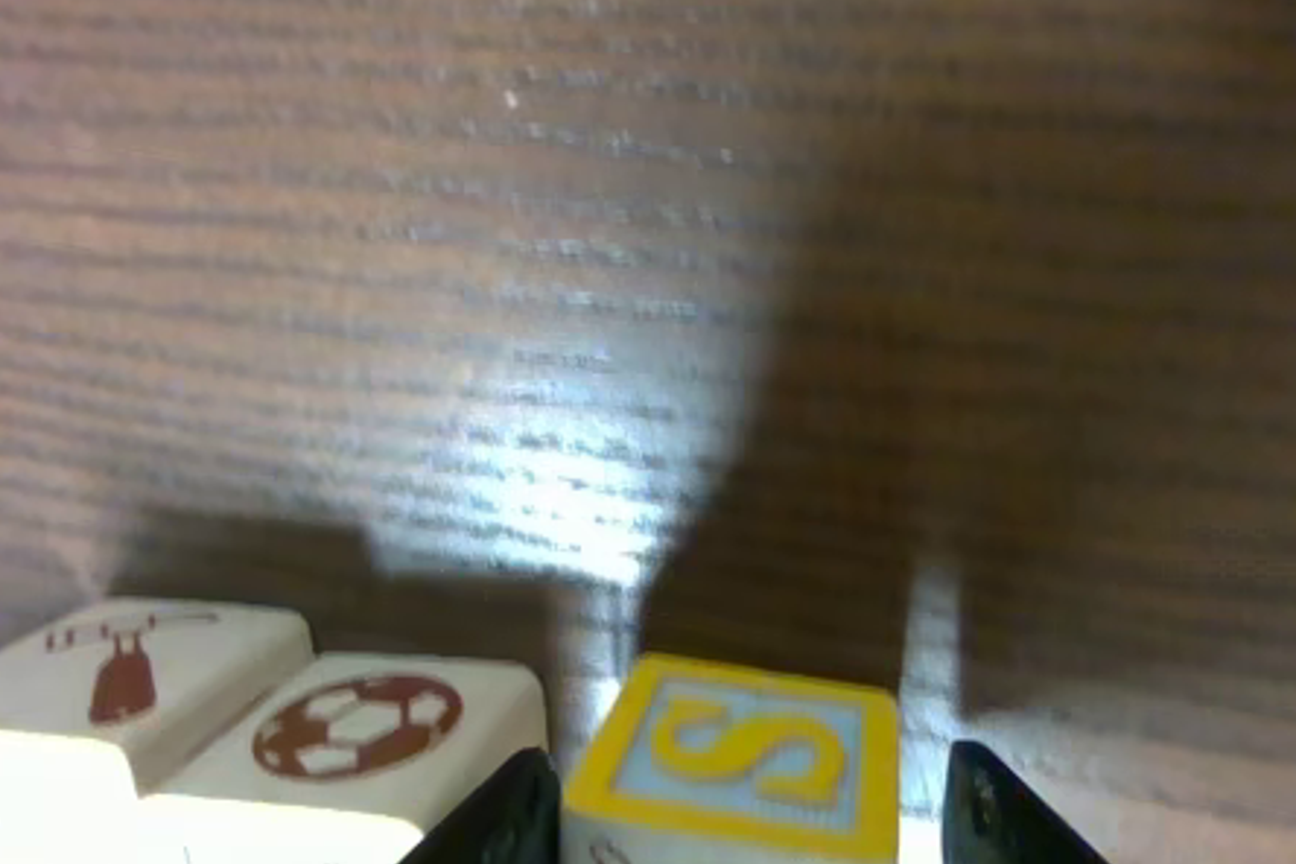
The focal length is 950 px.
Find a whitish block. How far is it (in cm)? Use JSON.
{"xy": [734, 786], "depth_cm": 8.7}
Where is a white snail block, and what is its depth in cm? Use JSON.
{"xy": [357, 757], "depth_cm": 9.6}
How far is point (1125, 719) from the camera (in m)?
0.103
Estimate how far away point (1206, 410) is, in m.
0.093
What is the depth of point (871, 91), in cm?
9.0
